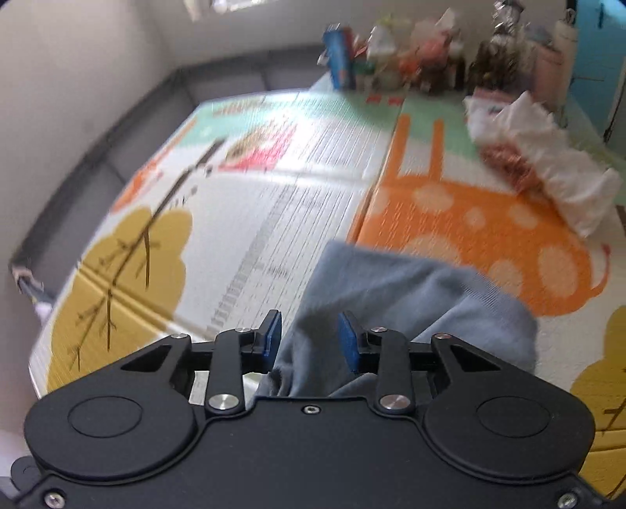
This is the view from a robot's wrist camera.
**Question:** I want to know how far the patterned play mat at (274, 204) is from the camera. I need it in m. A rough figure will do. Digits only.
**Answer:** 0.43

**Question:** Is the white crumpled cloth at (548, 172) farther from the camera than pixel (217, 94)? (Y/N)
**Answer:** N

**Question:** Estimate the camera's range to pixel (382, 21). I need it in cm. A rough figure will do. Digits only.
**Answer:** 56

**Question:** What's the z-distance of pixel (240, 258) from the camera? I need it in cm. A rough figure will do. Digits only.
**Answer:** 39

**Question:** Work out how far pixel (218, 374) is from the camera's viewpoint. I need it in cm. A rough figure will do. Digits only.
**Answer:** 7

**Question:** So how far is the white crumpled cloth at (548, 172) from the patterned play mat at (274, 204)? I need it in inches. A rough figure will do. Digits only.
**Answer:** 17

